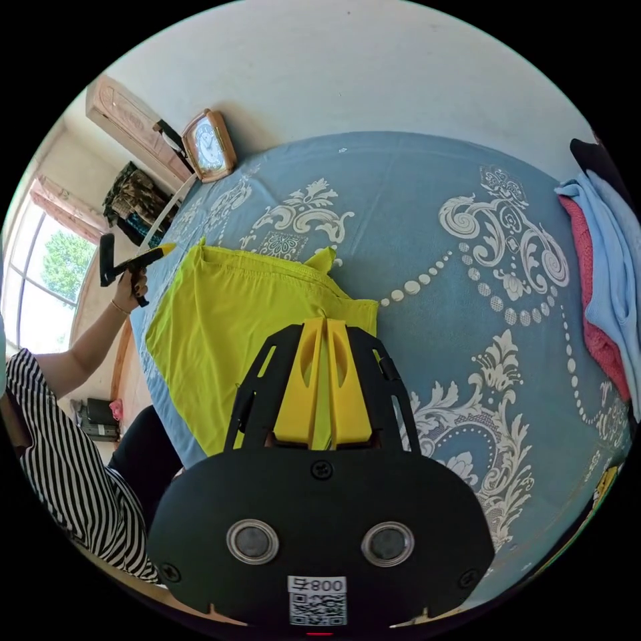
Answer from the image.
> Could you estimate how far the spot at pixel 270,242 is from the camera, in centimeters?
Looks like 34.7 centimeters.
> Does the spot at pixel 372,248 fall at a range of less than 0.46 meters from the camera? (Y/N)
Y
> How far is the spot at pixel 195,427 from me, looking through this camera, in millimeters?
It's 268 millimeters away.
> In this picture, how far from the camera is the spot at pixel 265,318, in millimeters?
Its depth is about 280 millimeters.
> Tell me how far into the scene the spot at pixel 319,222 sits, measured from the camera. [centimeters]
Around 31.2 centimeters.
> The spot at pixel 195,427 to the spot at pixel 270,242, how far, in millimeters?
The distance is about 386 millimeters.
